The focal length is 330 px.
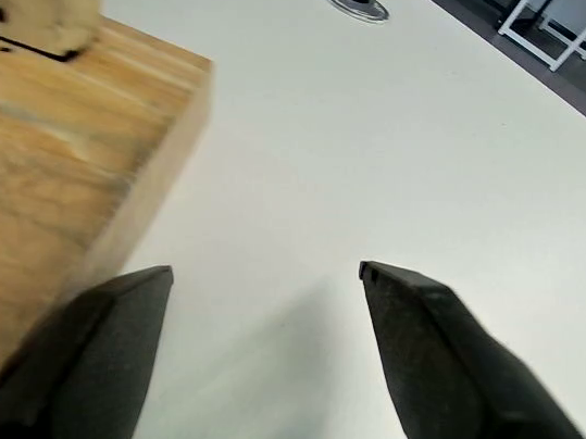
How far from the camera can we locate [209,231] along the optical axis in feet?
0.413

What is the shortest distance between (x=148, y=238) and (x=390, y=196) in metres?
0.115

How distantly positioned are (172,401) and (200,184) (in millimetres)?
83

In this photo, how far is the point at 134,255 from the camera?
0.111m

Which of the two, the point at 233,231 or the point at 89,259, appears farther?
the point at 233,231

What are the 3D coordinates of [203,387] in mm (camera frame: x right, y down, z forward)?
(-27, 50, 96)

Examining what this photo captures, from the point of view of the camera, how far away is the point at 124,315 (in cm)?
6.9

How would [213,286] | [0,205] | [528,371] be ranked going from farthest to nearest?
[213,286], [0,205], [528,371]

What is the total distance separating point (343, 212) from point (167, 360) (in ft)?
0.308

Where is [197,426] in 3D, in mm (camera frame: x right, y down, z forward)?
(-27, 59, 90)

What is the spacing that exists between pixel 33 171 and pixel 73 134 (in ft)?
0.059

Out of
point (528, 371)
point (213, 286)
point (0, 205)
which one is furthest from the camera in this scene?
point (213, 286)

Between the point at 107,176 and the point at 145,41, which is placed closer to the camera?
the point at 107,176

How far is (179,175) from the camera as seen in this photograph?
0.453 ft

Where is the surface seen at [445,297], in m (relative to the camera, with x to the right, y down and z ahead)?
(0.032, 0.016, 0.070)

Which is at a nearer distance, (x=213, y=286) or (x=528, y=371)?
(x=528, y=371)

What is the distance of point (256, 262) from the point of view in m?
0.123

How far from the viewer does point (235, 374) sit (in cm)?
10.0

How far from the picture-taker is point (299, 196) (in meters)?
0.151

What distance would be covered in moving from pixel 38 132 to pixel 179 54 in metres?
0.067

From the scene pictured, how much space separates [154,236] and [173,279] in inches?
1.03

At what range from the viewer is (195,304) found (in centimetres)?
10.8

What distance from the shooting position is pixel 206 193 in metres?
0.137
